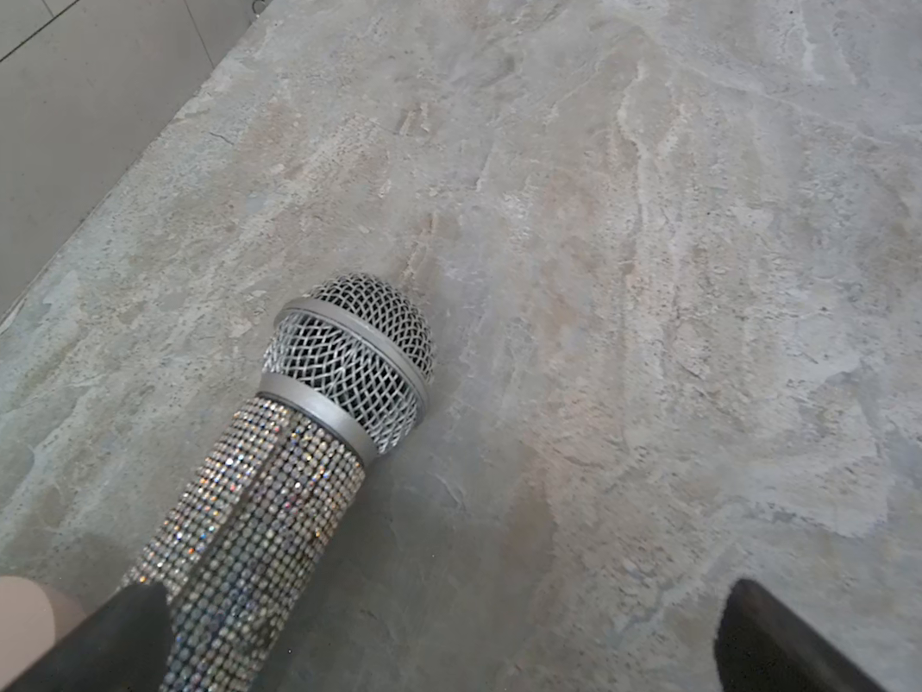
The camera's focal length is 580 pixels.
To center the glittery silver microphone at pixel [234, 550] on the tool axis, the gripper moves 46 mm left and 21 mm down.
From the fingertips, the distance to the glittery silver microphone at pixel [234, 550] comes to 57 mm.
